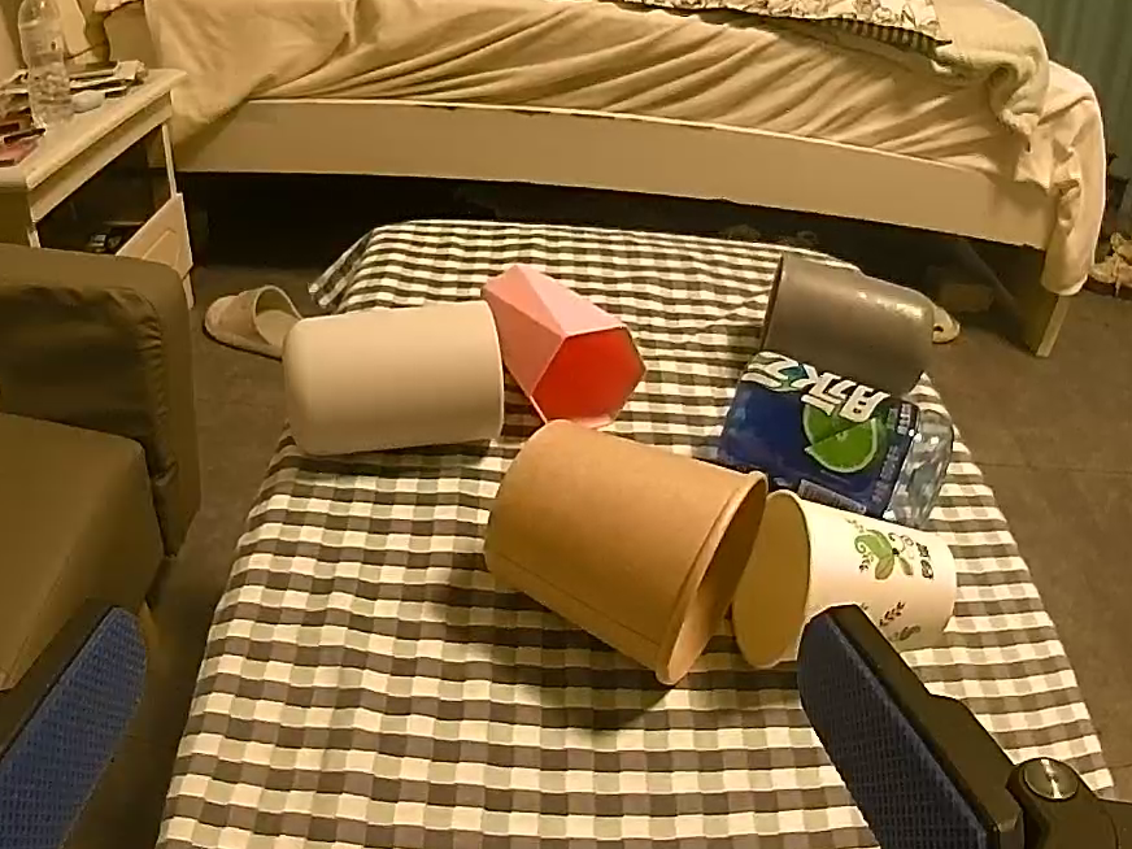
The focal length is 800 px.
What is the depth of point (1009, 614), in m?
0.32
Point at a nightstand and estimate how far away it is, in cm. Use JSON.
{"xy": [20, 170], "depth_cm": 85.3}
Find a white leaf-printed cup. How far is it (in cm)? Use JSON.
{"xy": [844, 579], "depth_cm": 26.8}
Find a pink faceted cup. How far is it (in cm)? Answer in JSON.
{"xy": [565, 345], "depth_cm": 39.0}
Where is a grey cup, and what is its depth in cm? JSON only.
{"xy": [850, 307], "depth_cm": 42.8}
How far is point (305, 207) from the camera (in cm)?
166.3
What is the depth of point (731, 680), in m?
0.30
